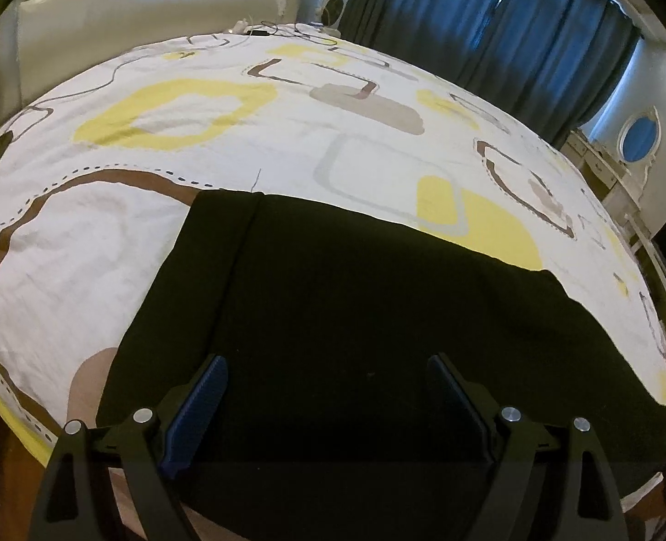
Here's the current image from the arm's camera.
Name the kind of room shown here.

A bedroom

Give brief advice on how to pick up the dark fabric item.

Pinch an edge and lift gently

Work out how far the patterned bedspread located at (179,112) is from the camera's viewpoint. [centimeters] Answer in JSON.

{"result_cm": 26.8}

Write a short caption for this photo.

Black cloth on a patterned bedspread

